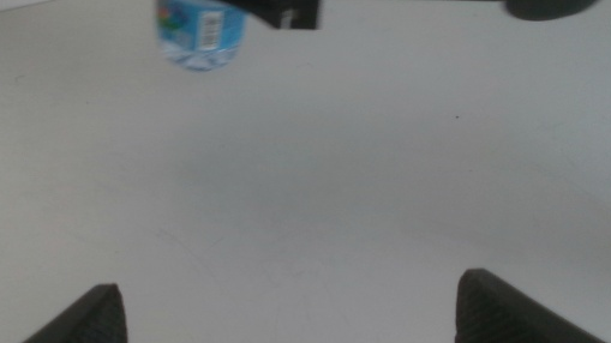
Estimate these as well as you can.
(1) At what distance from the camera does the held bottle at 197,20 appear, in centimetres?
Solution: 34.8 cm
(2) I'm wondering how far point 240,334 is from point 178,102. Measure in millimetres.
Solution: 241 mm
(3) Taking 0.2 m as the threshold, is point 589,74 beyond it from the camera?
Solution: yes
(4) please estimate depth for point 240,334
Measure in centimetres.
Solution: 35.7 cm
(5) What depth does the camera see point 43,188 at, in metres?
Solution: 0.423 m
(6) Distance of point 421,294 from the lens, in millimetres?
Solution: 391 mm
